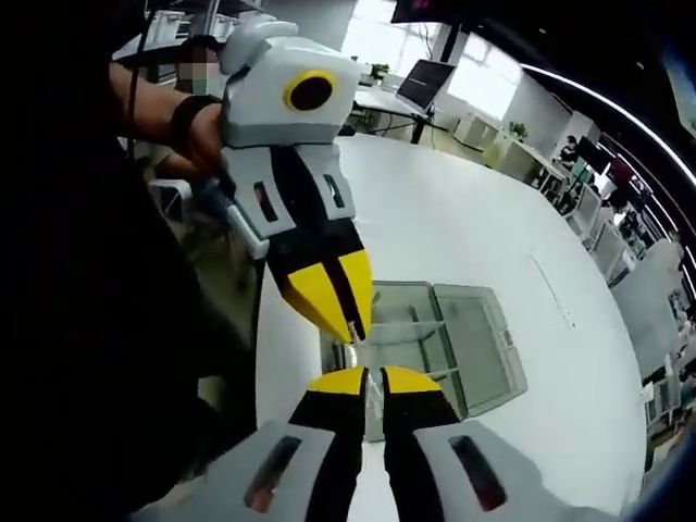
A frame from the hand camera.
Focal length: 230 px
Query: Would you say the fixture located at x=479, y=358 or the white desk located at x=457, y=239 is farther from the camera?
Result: The white desk.
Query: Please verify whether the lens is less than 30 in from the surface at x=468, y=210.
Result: Yes.
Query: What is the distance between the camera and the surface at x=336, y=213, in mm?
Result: 133 mm.
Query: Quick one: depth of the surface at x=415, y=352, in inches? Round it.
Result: 10 in.
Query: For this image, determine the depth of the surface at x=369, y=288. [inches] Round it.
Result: 5 in.
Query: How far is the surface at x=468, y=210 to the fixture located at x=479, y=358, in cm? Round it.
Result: 39 cm.
